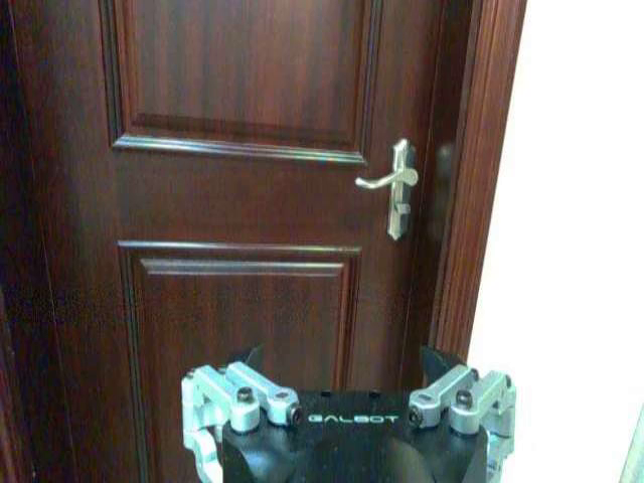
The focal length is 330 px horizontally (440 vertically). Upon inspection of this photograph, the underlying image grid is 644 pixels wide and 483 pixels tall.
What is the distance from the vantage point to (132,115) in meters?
0.572

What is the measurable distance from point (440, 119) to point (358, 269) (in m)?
0.273

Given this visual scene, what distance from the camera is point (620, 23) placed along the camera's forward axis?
572 mm

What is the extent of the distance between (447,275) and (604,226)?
1.120 feet

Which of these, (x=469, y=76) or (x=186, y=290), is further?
(x=186, y=290)

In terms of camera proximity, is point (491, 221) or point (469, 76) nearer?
point (469, 76)

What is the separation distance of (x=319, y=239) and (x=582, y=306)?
561 mm

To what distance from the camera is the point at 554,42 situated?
56.0cm

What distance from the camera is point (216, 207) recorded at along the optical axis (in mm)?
628

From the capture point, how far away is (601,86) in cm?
59.1

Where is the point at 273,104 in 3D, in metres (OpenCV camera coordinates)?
(-0.100, -0.192, 0.605)

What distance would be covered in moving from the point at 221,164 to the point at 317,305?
11.36 inches

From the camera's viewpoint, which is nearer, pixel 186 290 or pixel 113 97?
pixel 113 97

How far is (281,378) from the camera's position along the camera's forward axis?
0.734m

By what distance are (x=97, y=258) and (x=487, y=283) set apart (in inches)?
29.30

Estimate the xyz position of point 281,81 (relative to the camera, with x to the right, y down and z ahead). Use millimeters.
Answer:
(-85, -222, 599)

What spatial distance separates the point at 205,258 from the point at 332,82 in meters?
0.352

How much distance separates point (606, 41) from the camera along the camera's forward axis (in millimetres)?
575

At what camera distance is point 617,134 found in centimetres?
61.7

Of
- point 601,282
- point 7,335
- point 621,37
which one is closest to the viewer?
point 7,335

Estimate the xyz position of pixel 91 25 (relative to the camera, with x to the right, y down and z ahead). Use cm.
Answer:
(-38.7, -26.6, 53.6)

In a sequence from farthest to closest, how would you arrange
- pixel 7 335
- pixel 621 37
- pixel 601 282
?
1. pixel 601 282
2. pixel 621 37
3. pixel 7 335

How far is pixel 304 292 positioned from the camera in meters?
0.695
